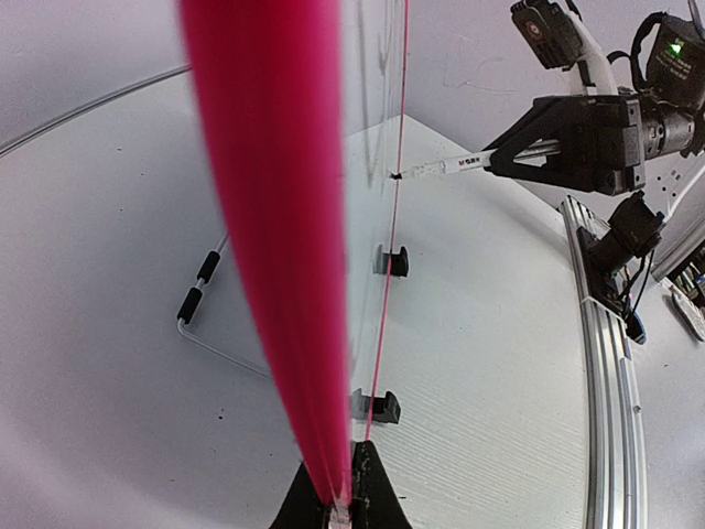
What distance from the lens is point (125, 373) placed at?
0.216 metres

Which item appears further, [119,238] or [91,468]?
[119,238]

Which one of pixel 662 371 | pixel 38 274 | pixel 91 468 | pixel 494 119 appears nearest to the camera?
pixel 91 468

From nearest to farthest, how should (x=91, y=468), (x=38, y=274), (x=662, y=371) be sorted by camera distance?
(x=91, y=468) < (x=38, y=274) < (x=662, y=371)

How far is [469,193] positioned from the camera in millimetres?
552

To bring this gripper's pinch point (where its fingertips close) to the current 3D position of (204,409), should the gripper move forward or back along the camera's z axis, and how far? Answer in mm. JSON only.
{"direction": "forward", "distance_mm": 129}

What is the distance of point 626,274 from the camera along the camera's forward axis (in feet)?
1.767

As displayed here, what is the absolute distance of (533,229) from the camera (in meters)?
0.559

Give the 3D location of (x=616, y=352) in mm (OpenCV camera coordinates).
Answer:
(374, 129, 408)

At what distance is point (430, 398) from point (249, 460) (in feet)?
0.498

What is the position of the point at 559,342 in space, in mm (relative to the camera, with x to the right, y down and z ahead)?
(260, 102, 394)

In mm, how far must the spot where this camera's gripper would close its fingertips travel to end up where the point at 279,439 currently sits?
157

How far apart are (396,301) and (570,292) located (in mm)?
308

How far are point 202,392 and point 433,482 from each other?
0.583 ft

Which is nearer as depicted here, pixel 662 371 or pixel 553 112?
pixel 553 112

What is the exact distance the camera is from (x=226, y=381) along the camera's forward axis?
0.241 meters

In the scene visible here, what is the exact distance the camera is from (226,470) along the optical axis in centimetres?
20.1

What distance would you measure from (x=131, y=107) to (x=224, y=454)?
0.430 meters

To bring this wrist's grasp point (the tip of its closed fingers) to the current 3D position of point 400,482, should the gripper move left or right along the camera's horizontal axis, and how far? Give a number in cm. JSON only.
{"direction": "right", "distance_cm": 4.0}

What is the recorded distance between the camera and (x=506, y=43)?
0.563 m

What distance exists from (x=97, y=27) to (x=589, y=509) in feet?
2.563

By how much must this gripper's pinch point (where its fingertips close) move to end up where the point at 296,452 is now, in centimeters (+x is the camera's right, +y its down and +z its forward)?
(-3.1, 7.8, 13.2)

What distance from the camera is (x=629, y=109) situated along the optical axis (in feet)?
0.584

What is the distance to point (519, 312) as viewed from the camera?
1.319ft

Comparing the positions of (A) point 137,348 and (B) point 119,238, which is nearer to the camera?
(A) point 137,348

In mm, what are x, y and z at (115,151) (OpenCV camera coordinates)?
(-250, -116, 349)

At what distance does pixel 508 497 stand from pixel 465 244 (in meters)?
0.298
